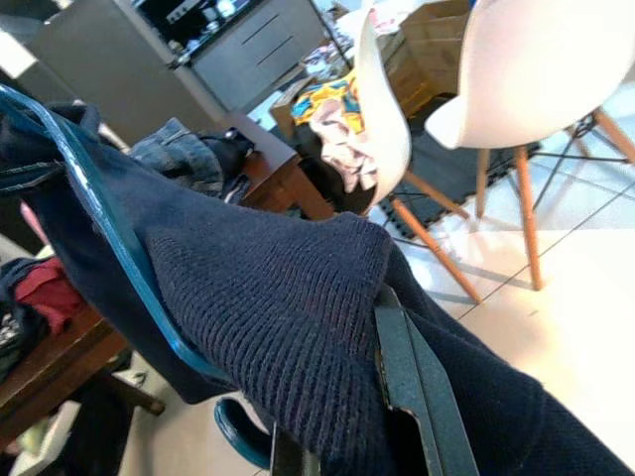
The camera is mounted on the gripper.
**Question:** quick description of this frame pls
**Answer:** A tilted indoor view of a gripper at a dark navy ribbed garment with a blue hanger, with clothes on dark wooden furniture, white chairs with wooden legs and a pale tiled floor behind.

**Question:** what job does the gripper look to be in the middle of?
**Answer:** It seems to be handling a dark navy garment that's on a blue hanger, maybe hanging it up or taking it off.

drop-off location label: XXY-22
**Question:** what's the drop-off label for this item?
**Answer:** XXY-22

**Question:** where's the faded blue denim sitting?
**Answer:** The denim is on a dark brown wooden surface, behind the navy fabric.

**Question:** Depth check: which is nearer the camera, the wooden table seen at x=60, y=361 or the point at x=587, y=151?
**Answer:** the wooden table seen at x=60, y=361

